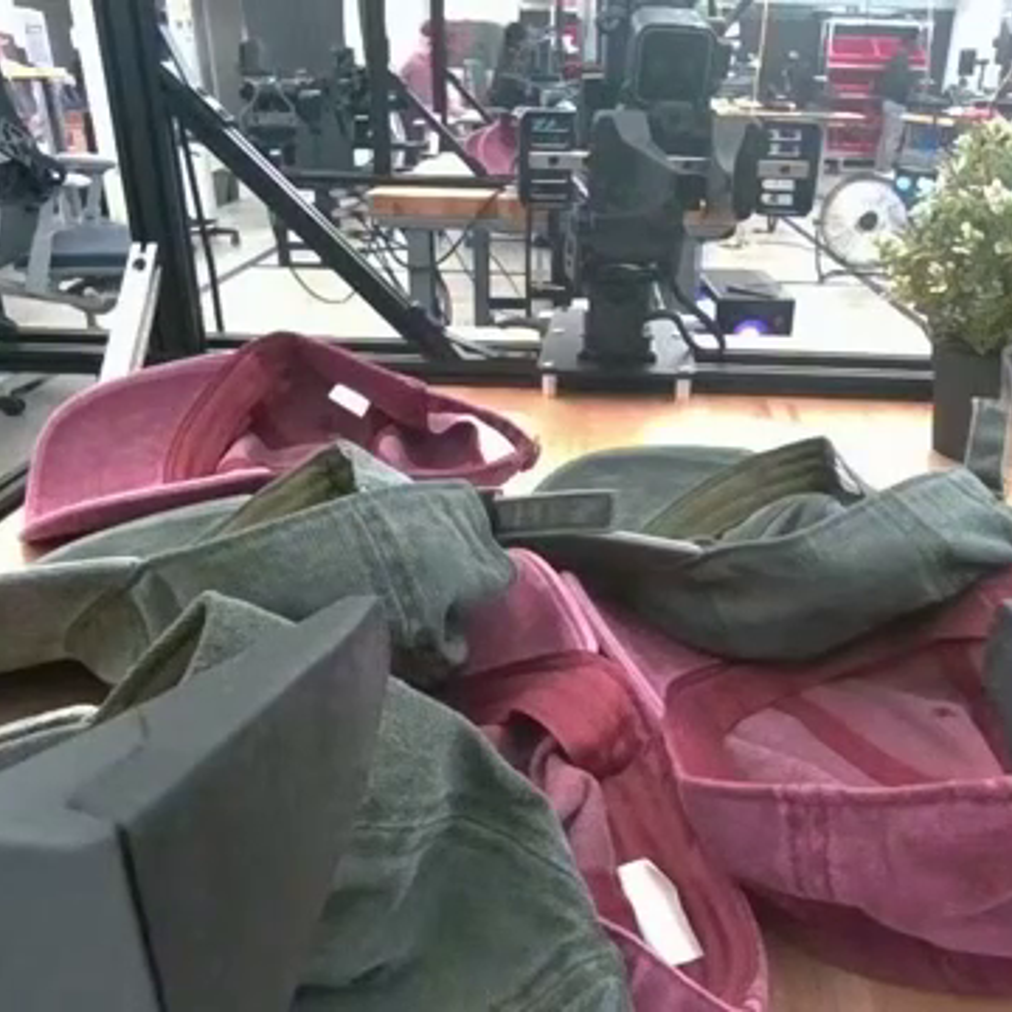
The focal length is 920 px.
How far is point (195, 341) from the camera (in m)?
0.761
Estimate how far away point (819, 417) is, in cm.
76.9
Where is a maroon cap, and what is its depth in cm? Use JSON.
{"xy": [909, 825], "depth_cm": 24.5}
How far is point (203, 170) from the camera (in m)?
0.716
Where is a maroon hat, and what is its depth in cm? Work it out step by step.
Pixel: (178, 437)
Opposite edges: (36, 453), (460, 400)
Apparent size = √((460 − 36)² + (453 − 400)²) = 427 px
True size ≈ 24.2 cm
Distance = focal length × true size / apparent size = 920 × 24.2 / 427 = 52.1 cm
